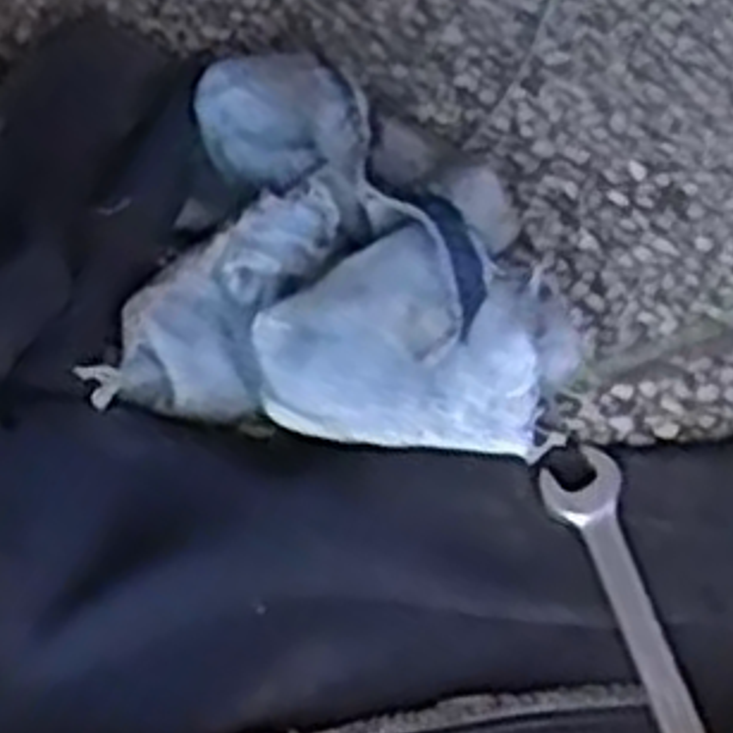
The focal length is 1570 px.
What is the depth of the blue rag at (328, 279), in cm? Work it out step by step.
Opposite edges: (75, 372), (577, 372)
True span ≈ 12.7 cm
Span in pixels = 577 - 75 = 502 px
Depth = focal length · true span / span in pixels = 1570 · 12.7 / 502 = 39.7 cm
